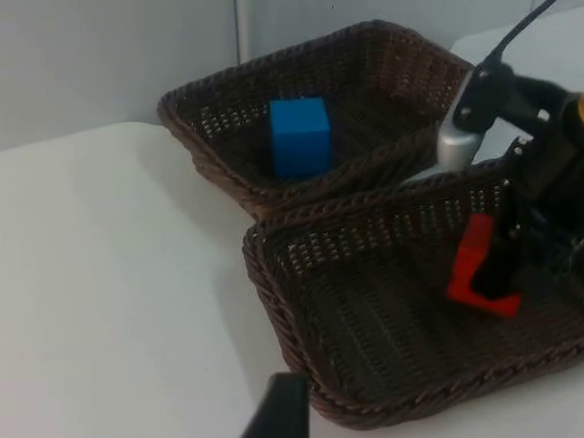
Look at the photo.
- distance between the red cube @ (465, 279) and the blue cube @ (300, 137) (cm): 19.7
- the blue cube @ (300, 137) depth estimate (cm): 61.7
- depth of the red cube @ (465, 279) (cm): 50.8
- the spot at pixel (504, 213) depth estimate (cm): 49.1
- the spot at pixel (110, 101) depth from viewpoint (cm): 72.1
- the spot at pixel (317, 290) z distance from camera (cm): 55.3
